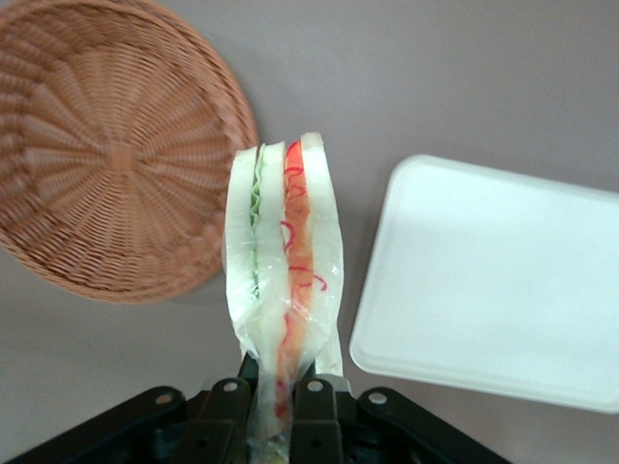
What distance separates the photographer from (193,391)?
0.480 meters

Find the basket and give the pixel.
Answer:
(110, 144)

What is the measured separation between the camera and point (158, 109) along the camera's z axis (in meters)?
0.379

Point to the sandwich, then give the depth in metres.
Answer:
(283,270), 0.141 metres

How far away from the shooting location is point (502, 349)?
18.07 inches

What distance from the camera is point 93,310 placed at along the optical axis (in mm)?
452

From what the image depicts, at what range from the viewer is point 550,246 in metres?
0.424

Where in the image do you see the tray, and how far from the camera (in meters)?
(504, 279), 0.435 meters

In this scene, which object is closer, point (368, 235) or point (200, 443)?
point (200, 443)

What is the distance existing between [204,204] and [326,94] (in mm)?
173

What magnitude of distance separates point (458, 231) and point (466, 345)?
0.146 metres

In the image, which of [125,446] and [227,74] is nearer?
[125,446]

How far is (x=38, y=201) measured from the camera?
404mm

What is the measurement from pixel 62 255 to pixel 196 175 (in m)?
0.171

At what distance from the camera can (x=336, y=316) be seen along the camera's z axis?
141 millimetres

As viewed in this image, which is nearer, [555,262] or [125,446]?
[125,446]

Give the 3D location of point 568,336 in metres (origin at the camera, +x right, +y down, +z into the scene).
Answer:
(0.312, 0.122, 0.454)

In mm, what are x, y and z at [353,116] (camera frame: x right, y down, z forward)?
(43, -126, 391)

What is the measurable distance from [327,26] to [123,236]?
0.310m

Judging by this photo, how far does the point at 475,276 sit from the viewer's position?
17.10 inches
